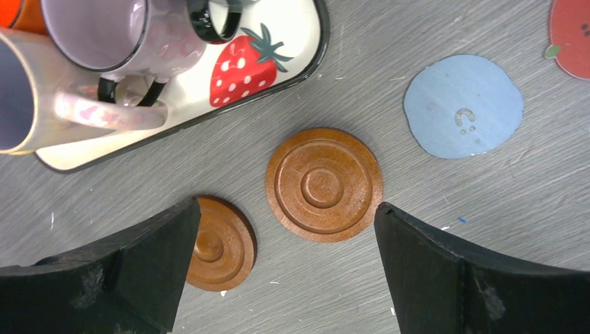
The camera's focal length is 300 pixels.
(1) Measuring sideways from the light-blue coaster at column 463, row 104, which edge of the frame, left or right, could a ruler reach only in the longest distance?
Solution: Left
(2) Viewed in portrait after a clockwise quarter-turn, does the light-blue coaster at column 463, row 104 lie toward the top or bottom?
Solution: Bottom
